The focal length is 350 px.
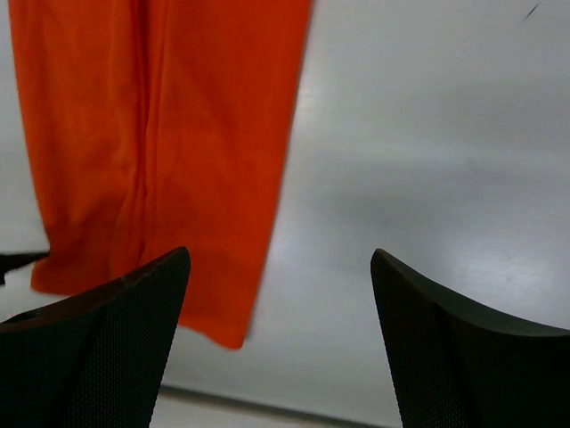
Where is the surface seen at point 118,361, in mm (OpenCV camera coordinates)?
(-47, 39, 90)

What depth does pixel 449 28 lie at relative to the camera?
0.222 meters

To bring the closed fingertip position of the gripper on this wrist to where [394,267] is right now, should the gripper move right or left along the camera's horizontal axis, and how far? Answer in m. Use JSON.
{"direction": "right", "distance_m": 0.039}

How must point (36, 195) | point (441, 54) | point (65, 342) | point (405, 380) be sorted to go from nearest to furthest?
1. point (65, 342)
2. point (405, 380)
3. point (441, 54)
4. point (36, 195)

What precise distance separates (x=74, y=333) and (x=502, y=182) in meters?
0.265

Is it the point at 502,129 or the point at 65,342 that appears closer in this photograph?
the point at 65,342

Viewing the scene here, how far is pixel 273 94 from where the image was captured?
24.4 cm

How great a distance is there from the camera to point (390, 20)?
0.740ft

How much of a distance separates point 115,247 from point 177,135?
0.121 m

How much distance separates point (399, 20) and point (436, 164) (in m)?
0.100

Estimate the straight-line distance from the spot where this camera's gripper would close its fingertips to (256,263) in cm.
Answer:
14.6

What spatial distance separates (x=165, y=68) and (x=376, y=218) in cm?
19.1

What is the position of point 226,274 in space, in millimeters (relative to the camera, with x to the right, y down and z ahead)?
(-59, 52, 296)

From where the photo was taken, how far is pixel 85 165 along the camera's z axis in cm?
28.4

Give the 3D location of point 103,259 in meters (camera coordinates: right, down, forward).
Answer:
(-0.175, 0.042, 0.312)

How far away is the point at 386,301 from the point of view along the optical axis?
0.127 metres

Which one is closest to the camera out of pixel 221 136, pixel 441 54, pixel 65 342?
pixel 65 342

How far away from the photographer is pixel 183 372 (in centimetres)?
33.8

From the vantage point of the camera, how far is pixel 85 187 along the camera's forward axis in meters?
0.291

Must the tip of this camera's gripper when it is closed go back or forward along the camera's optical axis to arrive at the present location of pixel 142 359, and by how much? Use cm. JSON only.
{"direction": "back", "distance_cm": 4.5}

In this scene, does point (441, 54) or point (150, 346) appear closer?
point (150, 346)

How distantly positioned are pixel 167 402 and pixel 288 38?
354 millimetres

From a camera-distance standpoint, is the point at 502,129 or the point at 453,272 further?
the point at 453,272

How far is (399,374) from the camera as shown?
0.362ft

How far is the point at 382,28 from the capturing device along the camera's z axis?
0.228 meters

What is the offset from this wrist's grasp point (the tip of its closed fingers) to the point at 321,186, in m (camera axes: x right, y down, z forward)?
(0.025, -0.039, 0.115)

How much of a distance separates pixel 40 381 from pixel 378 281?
0.110m
